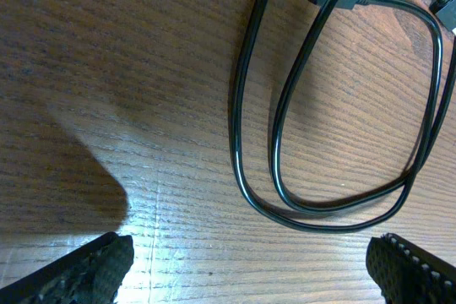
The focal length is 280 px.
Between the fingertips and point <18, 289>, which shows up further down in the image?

Point <18, 289>

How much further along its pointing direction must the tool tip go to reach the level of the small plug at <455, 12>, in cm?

10.1 cm

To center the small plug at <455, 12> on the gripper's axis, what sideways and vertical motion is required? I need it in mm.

Right by 115 mm, then up by 76 mm

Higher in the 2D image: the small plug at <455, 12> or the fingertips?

The small plug at <455, 12>

